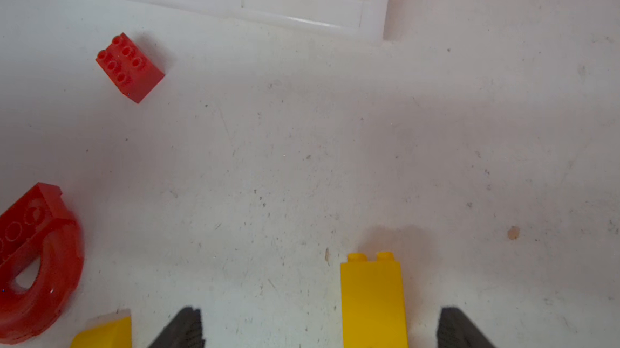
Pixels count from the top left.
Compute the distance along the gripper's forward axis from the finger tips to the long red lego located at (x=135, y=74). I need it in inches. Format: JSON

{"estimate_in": 8}

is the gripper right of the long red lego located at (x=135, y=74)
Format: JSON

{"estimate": true}

